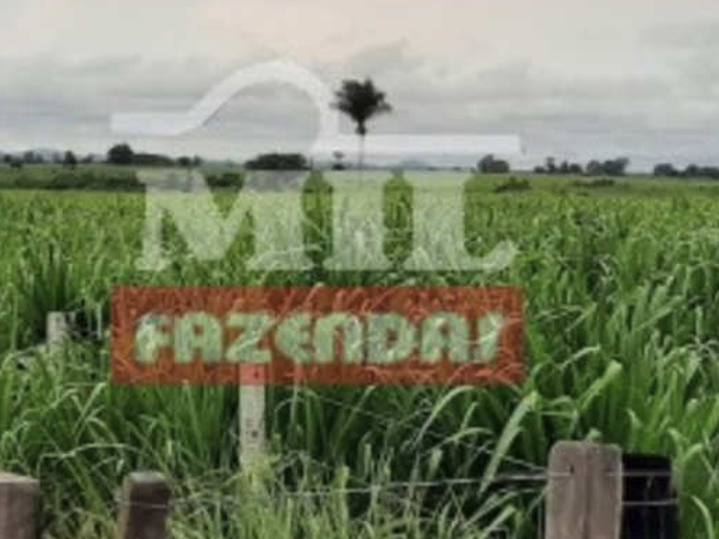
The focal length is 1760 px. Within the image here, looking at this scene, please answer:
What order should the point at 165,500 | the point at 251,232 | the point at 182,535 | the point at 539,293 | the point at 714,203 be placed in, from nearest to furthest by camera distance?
the point at 165,500
the point at 182,535
the point at 539,293
the point at 251,232
the point at 714,203

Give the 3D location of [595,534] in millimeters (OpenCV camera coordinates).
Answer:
(444, 498, 3324)

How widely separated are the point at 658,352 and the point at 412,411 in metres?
0.81

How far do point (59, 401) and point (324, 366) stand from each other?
771mm

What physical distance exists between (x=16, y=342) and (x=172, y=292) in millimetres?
713

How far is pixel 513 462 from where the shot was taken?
4.76 m

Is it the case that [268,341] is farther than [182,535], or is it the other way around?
[268,341]

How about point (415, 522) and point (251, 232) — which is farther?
point (251, 232)

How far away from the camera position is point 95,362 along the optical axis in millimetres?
5563

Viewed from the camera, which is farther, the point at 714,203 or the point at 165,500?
the point at 714,203

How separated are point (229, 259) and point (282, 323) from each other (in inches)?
50.9

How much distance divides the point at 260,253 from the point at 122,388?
175cm

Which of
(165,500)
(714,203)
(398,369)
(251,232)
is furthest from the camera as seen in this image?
(714,203)

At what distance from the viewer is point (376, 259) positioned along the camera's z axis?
267 inches

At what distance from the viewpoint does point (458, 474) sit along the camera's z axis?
4.81 metres

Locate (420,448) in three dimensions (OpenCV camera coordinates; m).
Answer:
(0.17, 0.50, 4.89)

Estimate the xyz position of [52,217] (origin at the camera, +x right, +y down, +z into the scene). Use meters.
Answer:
(-2.46, -0.42, 14.04)

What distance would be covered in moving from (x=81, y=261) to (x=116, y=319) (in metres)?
1.01

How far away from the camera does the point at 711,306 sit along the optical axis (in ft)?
22.5

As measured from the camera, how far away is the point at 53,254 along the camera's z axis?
7.23 m

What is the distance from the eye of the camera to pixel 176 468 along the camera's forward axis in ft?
15.8

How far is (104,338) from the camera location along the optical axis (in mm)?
5997

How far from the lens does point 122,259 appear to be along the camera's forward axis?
7.43 m
